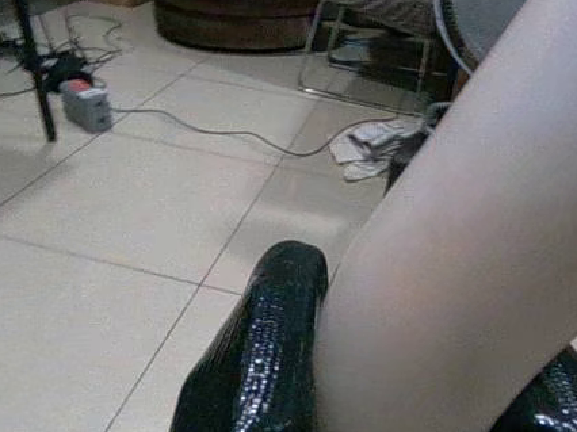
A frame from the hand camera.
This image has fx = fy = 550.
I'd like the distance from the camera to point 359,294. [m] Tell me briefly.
The depth of point 359,294 is 0.062 metres.
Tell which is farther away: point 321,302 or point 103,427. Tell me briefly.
In this photo, of point 321,302 and point 103,427, the more distant one is point 103,427.
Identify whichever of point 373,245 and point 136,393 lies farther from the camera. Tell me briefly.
In this photo, of point 373,245 and point 136,393, the more distant one is point 136,393.
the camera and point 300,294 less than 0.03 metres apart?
No.
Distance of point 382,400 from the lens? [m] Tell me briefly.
The distance between the lens and point 382,400 is 0.060 metres.
